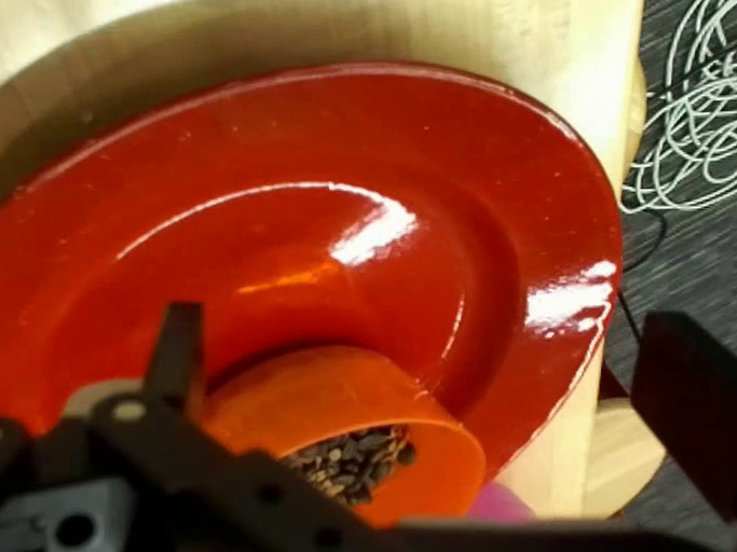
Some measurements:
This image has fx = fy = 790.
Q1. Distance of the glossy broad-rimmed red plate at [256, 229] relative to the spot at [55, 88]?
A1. ~2.9 inches

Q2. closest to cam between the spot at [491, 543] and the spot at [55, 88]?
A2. The spot at [491, 543]

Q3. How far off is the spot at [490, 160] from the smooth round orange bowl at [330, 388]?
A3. ~3.7 inches

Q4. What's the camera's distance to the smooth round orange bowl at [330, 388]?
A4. ~10.6 inches

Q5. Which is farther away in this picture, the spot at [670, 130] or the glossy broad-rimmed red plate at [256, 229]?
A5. The spot at [670, 130]

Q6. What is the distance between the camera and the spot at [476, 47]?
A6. ~9.4 inches

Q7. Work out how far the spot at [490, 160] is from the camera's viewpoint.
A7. ~9.4 inches

